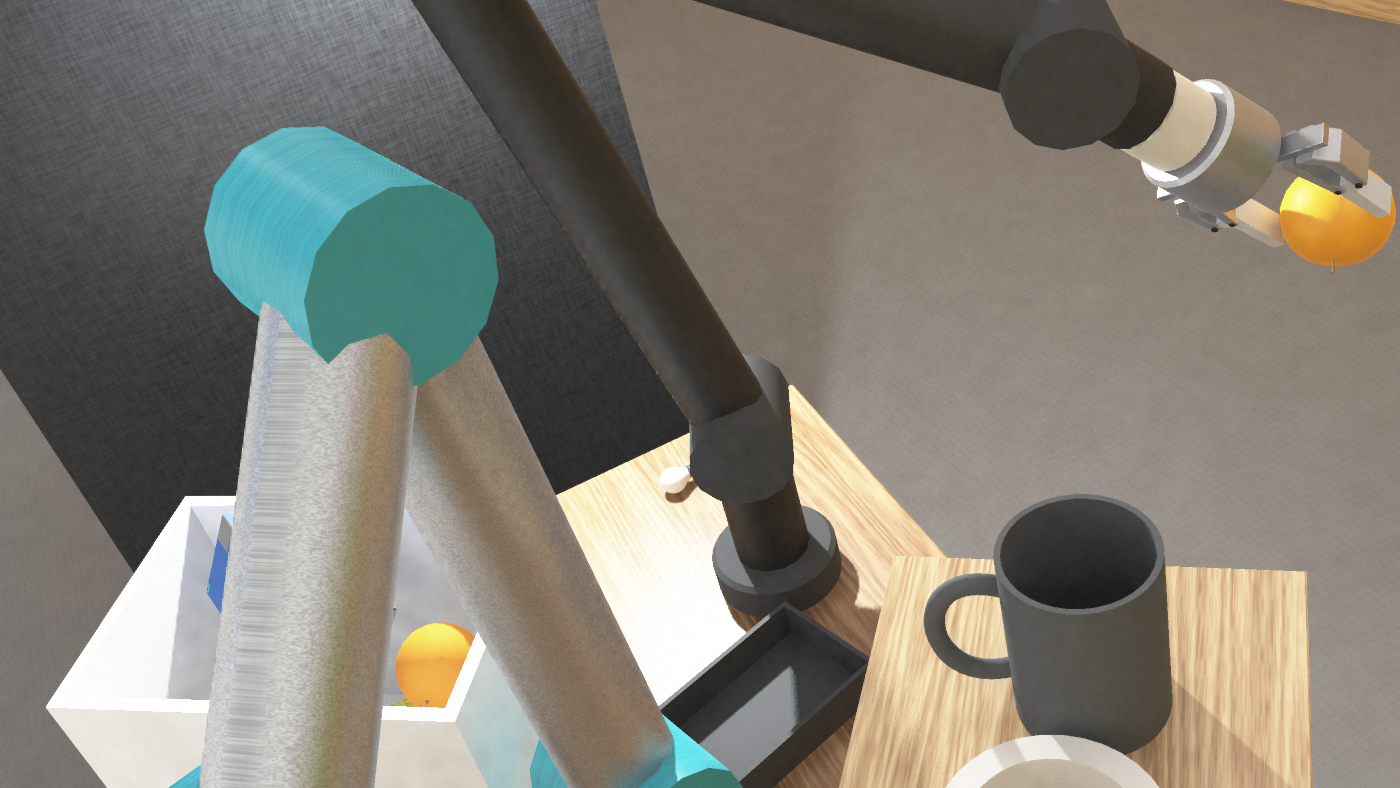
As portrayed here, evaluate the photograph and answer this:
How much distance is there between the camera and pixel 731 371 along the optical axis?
3.601ft

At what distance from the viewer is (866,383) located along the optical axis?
2.686 meters

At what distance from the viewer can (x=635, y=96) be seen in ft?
12.311

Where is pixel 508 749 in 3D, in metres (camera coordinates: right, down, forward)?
(-0.124, 0.229, 0.979)

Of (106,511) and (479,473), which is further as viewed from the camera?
(106,511)

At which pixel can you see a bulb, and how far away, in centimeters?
(675,478), 134.5 centimeters

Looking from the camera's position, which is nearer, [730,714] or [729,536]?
[730,714]

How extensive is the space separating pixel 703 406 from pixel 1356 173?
1.515 ft

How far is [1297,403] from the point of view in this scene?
240.3cm

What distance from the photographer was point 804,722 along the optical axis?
1087 mm

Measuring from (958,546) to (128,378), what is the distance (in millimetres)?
1276

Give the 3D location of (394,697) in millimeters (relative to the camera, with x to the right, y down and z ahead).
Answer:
(-250, 248, 1240)

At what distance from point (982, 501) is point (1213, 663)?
1.680 meters

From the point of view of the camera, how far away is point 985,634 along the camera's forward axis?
30.40 inches

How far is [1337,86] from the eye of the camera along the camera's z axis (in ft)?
10.090

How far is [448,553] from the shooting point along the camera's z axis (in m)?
0.733

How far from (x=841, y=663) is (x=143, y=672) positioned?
1.674ft

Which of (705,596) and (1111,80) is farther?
(705,596)
